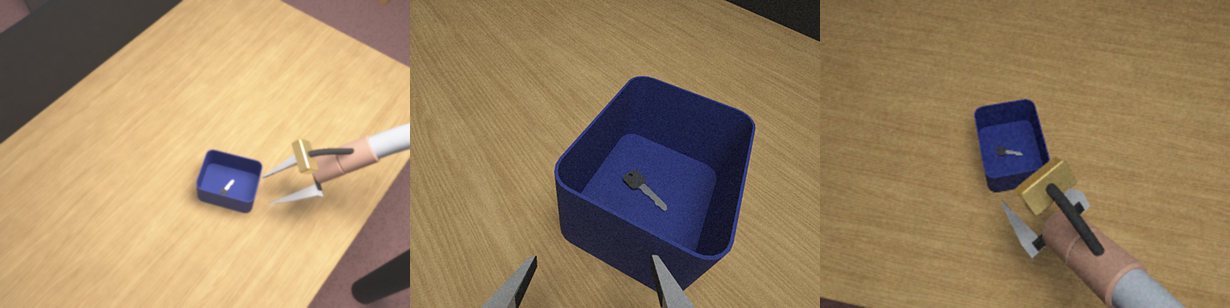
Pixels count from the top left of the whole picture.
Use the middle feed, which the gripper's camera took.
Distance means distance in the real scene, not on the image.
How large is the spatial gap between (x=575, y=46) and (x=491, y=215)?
0.990ft

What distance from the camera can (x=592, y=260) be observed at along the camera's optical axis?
0.658ft

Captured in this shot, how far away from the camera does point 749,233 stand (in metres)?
0.23

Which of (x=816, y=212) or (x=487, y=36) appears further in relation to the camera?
(x=487, y=36)

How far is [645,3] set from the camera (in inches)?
22.67

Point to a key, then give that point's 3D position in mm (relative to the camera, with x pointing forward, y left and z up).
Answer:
[640, 185], at (244, -24, -29)

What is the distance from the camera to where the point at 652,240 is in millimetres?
143

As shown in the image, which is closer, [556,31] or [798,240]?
[798,240]

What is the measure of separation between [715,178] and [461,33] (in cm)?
42.3

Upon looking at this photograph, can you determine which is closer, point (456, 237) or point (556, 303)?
point (556, 303)

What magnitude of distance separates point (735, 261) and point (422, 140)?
12.27 inches

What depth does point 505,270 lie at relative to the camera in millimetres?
189

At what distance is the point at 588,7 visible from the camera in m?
0.53

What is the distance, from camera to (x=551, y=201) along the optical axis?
0.754 ft

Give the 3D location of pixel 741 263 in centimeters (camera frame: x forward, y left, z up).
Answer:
(21.2, -10.3, -8.9)

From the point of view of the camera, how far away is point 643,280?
18.9cm

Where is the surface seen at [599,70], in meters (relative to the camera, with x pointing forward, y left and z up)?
(0.377, 0.022, 0.121)

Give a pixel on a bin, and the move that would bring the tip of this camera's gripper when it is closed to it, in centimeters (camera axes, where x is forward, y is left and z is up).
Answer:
[673, 163], offset (12.8, -7.3, 4.8)

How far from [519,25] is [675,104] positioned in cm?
34.2
